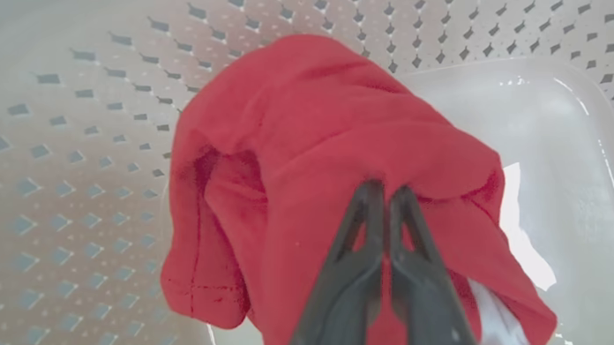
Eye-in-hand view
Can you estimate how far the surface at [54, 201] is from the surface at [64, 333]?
5.2 centimeters
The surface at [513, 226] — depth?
23.4 centimeters
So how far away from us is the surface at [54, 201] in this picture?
18.3 centimeters
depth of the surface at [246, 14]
18.3 centimeters
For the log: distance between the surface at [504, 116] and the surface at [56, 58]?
22.0 centimeters
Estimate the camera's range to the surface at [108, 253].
20.9 centimeters
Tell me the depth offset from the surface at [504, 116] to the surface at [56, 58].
-8.1 centimeters
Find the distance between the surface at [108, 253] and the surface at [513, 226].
21.1 centimeters
